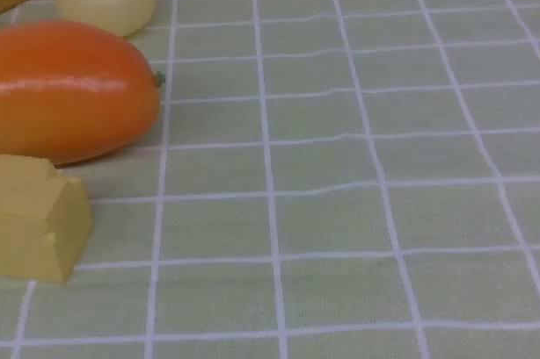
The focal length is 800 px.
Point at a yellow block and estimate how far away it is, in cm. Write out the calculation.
Location: (27, 211)
Opposite edges: (19, 278), (33, 158)
Span in pixels = √((33 − 19)² + (278 − 158)²) = 121 px
Actual span ≈ 4.8 cm
Depth = focal length × actual span ÷ span in pixels = 800 × 4.8 ÷ 121 = 31.7 cm
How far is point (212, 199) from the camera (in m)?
0.350
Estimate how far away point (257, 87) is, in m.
0.410
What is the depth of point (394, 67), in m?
0.414
